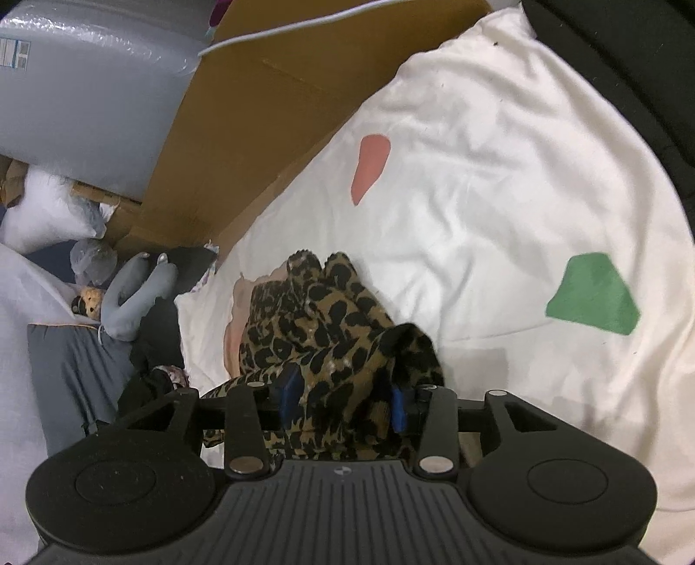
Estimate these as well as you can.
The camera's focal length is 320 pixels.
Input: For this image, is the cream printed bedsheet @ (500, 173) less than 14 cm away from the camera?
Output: no
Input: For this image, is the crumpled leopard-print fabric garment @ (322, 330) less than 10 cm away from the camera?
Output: no
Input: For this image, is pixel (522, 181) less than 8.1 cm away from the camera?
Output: no
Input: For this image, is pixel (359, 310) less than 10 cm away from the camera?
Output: no
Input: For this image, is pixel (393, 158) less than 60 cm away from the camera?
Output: yes
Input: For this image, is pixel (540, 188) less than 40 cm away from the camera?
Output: yes
